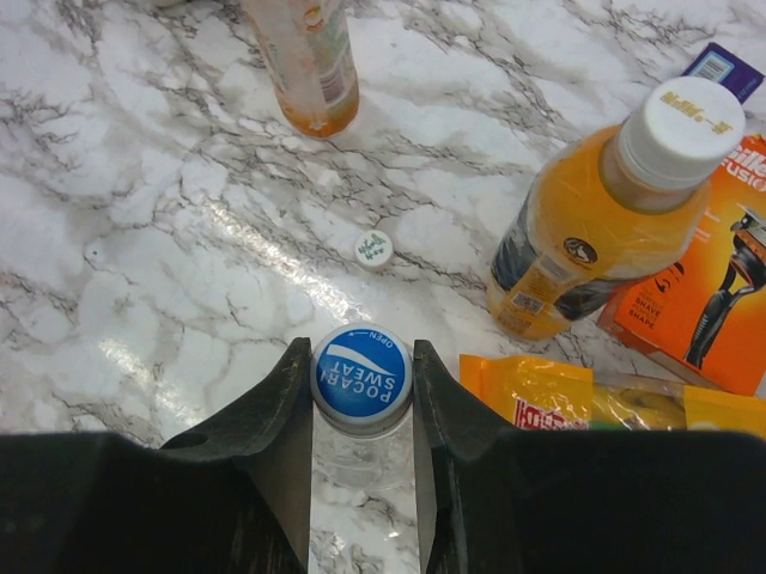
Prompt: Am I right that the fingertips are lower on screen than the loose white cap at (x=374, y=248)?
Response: yes

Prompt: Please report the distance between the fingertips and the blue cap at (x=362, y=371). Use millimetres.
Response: 24 mm

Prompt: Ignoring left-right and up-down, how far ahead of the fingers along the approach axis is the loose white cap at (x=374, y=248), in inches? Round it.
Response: 7 in

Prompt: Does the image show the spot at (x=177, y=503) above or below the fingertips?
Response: below

